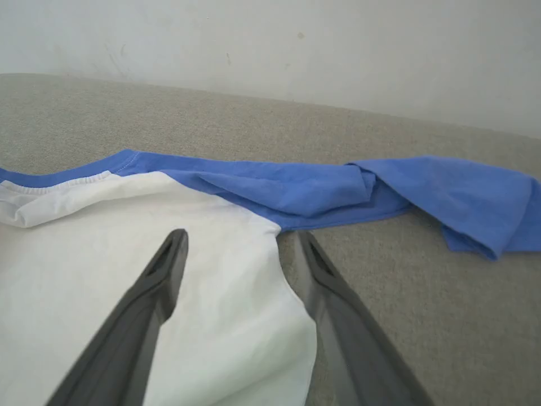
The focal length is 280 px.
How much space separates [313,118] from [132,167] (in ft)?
0.733

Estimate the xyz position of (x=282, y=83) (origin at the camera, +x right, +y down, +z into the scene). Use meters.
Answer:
(0.020, -0.209, 0.506)

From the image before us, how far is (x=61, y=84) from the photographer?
44.4 cm

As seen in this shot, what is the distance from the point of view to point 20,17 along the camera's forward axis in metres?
0.534

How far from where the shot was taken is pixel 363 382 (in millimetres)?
61

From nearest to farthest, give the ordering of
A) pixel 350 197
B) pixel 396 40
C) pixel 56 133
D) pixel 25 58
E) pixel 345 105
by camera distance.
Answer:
pixel 350 197 → pixel 56 133 → pixel 396 40 → pixel 345 105 → pixel 25 58

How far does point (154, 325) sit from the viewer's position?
0.239ft

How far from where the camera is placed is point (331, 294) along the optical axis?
0.273 feet

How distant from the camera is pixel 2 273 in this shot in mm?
206

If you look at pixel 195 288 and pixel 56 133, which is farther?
pixel 56 133

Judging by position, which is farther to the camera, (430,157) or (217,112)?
(217,112)

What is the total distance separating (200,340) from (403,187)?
193 millimetres

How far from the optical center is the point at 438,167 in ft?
0.815

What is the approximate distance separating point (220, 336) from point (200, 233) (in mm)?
87

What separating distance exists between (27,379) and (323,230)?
24.7cm

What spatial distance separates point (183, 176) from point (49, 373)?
0.177 m

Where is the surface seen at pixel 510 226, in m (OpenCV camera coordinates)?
(0.185, 0.018, 0.226)

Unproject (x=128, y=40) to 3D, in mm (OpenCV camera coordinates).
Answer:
(-269, -309, 520)

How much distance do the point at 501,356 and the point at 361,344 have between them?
0.181 meters

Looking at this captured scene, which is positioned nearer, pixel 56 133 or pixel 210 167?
pixel 210 167

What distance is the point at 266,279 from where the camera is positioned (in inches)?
7.84

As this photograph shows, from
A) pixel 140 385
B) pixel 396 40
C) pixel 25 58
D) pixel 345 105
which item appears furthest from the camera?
pixel 25 58

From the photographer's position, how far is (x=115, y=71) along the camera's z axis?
1.896ft
